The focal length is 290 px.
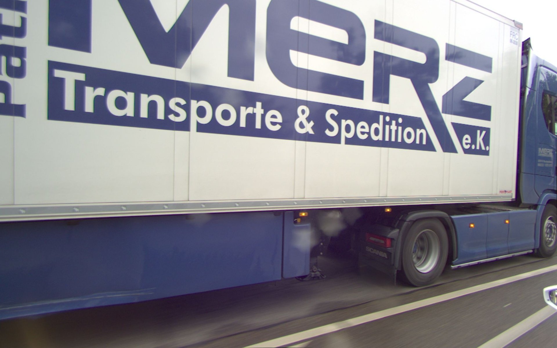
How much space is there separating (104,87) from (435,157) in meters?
3.95

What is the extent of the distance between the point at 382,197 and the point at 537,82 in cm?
467

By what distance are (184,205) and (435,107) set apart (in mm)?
3485

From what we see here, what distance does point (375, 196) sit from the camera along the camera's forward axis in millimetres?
3515

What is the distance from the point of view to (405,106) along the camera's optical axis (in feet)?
12.0

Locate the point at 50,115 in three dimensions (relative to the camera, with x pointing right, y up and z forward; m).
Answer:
(-1.69, 0.42, 2.10)

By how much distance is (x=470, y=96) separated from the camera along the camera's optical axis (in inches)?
168

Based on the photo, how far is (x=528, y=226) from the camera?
5500 millimetres

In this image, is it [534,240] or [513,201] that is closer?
[513,201]

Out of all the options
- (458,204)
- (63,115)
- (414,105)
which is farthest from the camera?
(458,204)

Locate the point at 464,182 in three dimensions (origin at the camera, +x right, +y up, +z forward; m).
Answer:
(2.76, -0.09, 4.28)

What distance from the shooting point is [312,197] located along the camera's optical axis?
3.10m

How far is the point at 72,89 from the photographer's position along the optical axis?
216 cm

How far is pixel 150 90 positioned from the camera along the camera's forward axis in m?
2.38

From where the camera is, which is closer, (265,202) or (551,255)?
(265,202)

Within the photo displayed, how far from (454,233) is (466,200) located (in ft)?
1.72

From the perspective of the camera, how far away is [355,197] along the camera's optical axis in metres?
3.37

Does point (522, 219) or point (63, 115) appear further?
point (522, 219)

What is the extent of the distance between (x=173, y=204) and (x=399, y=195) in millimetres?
2747

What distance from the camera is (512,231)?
5071 mm

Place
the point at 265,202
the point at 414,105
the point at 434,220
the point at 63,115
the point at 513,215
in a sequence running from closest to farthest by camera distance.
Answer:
1. the point at 63,115
2. the point at 265,202
3. the point at 414,105
4. the point at 434,220
5. the point at 513,215

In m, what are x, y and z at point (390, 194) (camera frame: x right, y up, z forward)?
(1.39, -0.23, 3.63)

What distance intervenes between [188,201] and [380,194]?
7.48 ft
